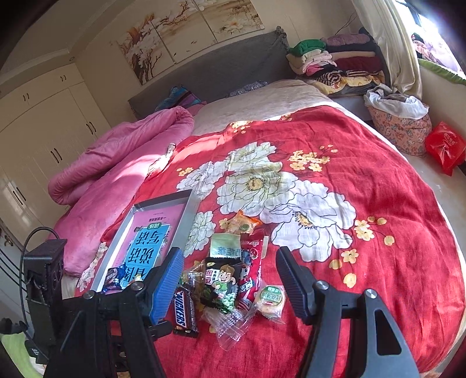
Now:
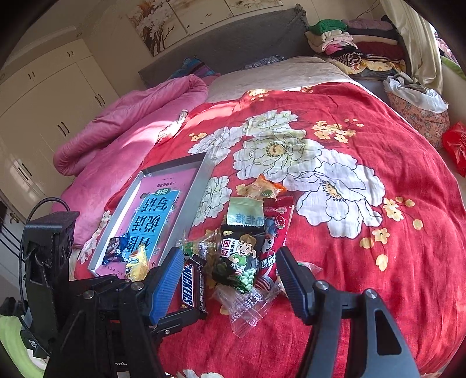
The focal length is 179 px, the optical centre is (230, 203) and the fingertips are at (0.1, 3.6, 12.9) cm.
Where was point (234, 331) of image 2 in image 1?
[221, 345]
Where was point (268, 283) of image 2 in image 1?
[247, 304]
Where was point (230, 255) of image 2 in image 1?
[213, 283]
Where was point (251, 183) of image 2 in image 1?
[232, 218]
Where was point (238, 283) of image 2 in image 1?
[221, 305]
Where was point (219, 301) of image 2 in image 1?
[207, 321]
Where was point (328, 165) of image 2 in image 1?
[300, 196]
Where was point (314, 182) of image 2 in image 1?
[287, 214]
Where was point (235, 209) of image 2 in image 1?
[217, 243]
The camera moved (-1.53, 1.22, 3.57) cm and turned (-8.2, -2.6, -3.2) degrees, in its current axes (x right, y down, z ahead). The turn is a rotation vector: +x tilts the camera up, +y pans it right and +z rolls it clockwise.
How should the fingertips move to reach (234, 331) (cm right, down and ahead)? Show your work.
Same point in image 1: (221, 345)
Lens distortion: too large to triangulate
Estimated depth: about 14.3 cm
Right of the camera: about 0.4 cm
Down from the camera: about 12.6 cm
From the fingertips = (right, down, depth) - fingertips = (0.4, 12.6, 14.3) - (0.1, 3.6, 12.9) = (0.3, 9.0, 1.4) cm
Between the fingers? no
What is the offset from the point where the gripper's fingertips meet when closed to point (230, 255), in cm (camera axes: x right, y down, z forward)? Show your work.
Same point in image 1: (213, 283)
Lens distortion: too large to triangulate
Estimated depth: about 16.7 cm
Right of the camera = (x - centre x) * depth / focal length = (230 - 230) * 16.7 / 179 = 0.0 cm
Down from the camera = (y - centre y) * depth / focal length = (255 - 203) * 16.7 / 179 = 4.9 cm
From the fingertips = (right, down, depth) - fingertips = (0.0, 4.9, 16.7) - (0.1, 3.6, 12.9) = (-0.1, 1.3, 3.8) cm
Between the fingers? no
